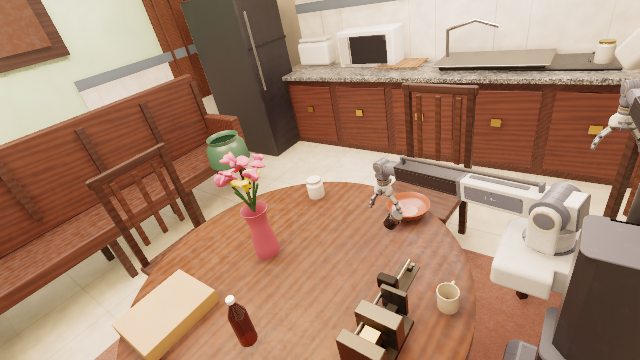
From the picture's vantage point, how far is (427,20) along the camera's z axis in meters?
3.454

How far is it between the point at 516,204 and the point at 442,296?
45.8 cm

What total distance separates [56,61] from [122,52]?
667 millimetres

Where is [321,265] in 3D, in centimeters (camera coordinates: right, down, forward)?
(0.7, 39.7, 155.7)

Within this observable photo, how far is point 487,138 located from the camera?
3.175 m

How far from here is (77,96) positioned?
3593 mm

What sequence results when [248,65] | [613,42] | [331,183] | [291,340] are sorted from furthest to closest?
[248,65] > [613,42] > [331,183] > [291,340]

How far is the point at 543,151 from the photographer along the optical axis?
296.9 cm

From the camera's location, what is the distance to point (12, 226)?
257.0 cm

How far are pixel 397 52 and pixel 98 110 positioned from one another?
295.7 cm

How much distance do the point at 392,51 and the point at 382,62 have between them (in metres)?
0.157

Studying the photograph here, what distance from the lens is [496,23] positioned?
2.983 metres

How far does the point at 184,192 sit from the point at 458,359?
1.988m

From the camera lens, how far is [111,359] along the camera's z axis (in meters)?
2.257

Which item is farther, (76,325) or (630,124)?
(76,325)

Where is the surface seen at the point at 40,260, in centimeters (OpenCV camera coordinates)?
(-203.7, 58.7, 244.6)

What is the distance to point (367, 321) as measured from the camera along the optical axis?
114.6cm

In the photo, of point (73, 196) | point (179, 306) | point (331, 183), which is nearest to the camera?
point (179, 306)

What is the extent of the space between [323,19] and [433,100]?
1.814m

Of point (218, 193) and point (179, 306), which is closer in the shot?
point (179, 306)

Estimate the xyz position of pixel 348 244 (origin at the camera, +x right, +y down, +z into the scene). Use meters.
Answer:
(0.140, 0.316, 1.643)

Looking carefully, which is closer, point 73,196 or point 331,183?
point 331,183

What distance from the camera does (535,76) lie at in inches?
105.60
